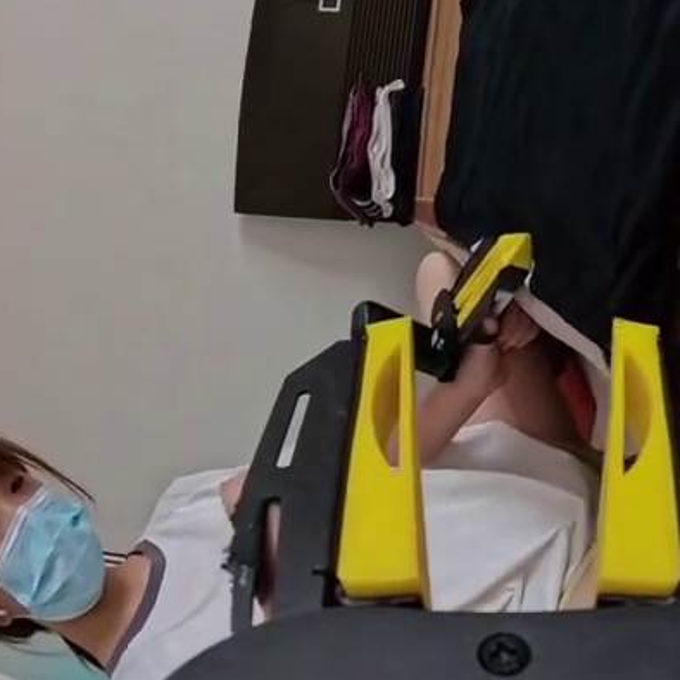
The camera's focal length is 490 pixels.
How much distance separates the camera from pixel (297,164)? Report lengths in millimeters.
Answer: 2514mm.
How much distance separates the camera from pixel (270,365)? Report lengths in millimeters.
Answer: 2971mm.
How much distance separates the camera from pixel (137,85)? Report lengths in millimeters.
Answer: 2528mm.
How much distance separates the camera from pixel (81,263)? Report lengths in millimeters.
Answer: 2883mm.
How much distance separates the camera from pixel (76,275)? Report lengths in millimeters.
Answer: 2911mm.
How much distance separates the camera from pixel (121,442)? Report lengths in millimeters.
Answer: 3242mm.
